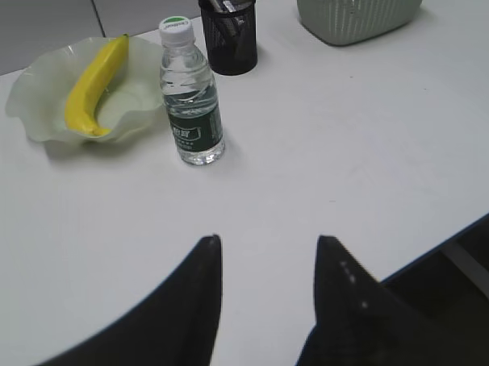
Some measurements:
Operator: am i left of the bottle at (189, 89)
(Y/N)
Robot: N
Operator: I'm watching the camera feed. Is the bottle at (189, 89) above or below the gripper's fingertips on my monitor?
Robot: above
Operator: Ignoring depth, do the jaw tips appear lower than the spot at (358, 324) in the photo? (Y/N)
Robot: N
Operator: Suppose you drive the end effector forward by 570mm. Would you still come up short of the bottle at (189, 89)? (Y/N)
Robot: N
